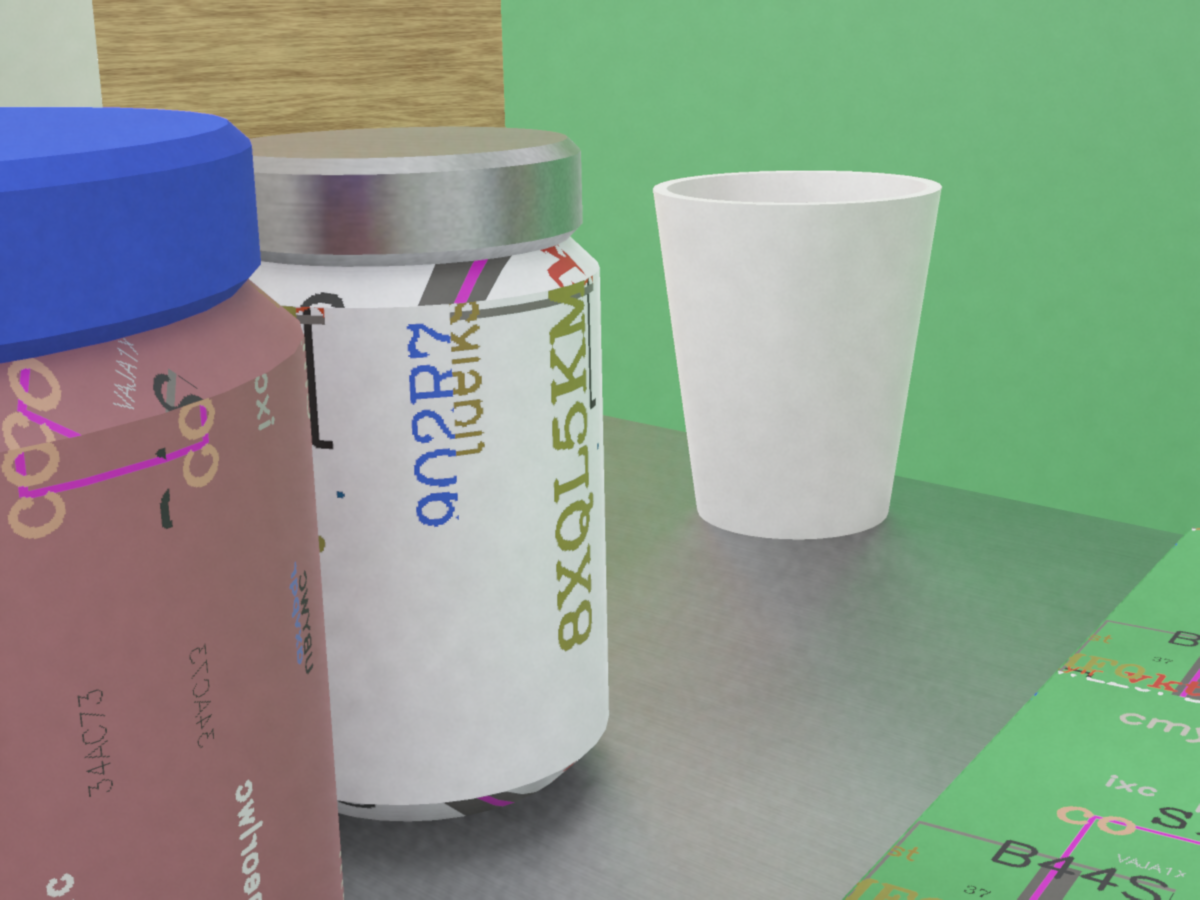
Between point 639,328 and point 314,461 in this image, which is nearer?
point 314,461

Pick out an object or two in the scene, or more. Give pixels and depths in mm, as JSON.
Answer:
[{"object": "cup", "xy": [795, 340], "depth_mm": 360}]

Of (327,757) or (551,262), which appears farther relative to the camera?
(551,262)

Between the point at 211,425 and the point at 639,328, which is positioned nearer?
the point at 211,425

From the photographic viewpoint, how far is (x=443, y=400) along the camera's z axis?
231 mm

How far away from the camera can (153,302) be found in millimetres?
130

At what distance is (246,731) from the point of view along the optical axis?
14.1 centimetres

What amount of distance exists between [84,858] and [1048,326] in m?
0.693

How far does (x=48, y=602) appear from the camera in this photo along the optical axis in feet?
0.401

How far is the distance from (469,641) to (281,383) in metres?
0.103

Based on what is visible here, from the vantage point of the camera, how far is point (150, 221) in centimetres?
12.9

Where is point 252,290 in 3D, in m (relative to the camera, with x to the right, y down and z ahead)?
(-0.033, -0.015, 0.154)

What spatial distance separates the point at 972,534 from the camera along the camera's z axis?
0.380m

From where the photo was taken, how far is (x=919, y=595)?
34.3cm

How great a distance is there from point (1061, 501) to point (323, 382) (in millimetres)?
612

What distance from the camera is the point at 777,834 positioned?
9.74 inches

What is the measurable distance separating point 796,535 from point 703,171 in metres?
0.535

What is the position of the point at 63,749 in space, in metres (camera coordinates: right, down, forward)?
(-0.041, 0.023, 0.125)
